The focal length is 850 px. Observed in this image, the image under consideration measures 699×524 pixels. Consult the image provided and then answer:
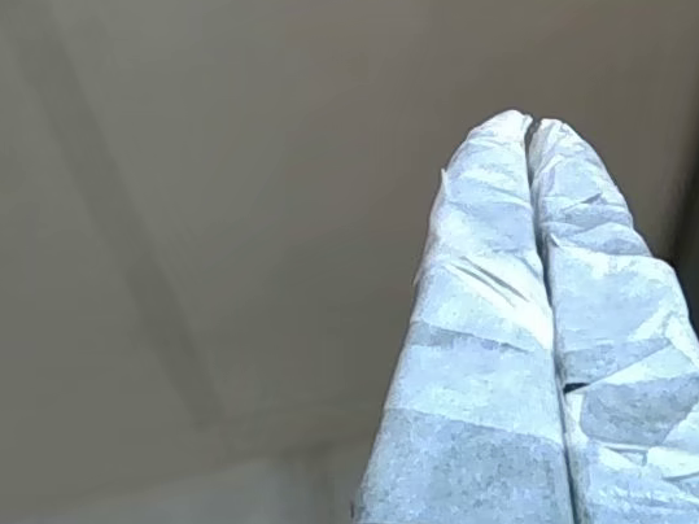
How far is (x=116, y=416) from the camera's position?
94.4cm

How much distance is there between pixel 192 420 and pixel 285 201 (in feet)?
1.187

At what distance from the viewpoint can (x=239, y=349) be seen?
2.914ft

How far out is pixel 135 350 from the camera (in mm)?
856

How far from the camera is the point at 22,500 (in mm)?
1045

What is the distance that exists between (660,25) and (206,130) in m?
0.370

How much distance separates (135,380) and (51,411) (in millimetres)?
94

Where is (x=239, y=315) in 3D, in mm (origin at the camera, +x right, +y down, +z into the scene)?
(-106, 50, 843)

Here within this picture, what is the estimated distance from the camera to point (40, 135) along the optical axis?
62.7 centimetres

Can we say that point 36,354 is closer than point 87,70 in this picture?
No

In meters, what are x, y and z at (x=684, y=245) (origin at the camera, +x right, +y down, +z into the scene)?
(0.363, -0.018, 0.887)

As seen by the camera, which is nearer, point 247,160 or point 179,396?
point 247,160

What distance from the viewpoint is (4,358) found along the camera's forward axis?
82.5 cm

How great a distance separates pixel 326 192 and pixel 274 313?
17.5cm

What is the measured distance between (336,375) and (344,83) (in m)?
0.427

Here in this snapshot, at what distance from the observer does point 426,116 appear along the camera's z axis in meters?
0.679

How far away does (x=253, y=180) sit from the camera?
700 mm

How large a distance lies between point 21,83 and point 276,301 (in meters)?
0.329

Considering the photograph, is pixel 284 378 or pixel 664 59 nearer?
pixel 664 59

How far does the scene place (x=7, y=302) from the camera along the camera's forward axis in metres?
0.763

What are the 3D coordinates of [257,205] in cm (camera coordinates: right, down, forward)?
(-7.7, -4.9, 72.3)
